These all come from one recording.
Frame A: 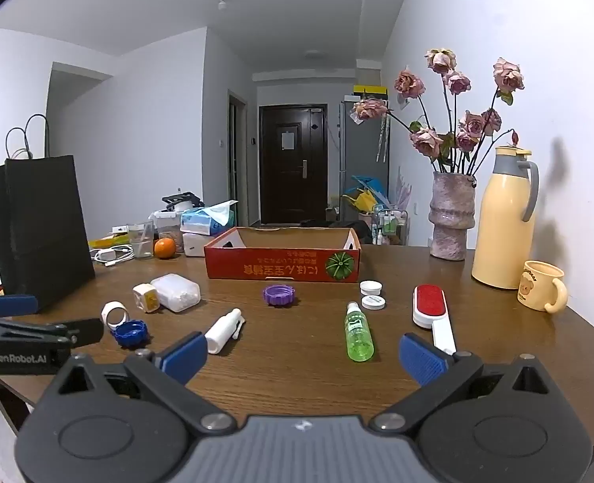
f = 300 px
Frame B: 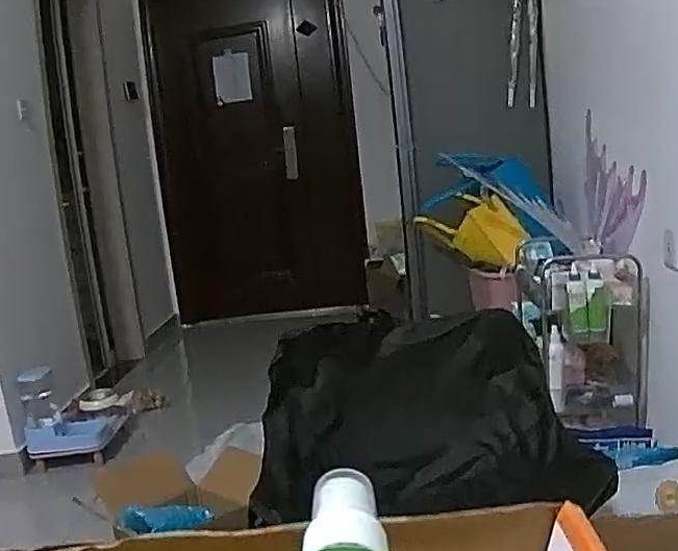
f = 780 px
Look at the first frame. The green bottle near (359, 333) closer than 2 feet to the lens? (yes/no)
yes

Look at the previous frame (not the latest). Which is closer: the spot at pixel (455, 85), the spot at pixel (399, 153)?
The spot at pixel (455, 85), I think.

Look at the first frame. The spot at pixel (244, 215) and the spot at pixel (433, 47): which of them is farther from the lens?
The spot at pixel (244, 215), by depth.

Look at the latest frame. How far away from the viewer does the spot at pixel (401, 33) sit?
It's about 9.0 feet away.

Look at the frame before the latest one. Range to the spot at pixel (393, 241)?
Close to 7.7 feet.

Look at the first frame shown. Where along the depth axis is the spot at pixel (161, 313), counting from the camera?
Approximately 1.5 feet.

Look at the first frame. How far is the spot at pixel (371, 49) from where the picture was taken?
10.0 feet.

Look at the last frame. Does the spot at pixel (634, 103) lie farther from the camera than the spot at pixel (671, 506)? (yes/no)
yes

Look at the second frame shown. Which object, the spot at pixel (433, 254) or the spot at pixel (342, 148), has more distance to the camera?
The spot at pixel (342, 148), by depth.

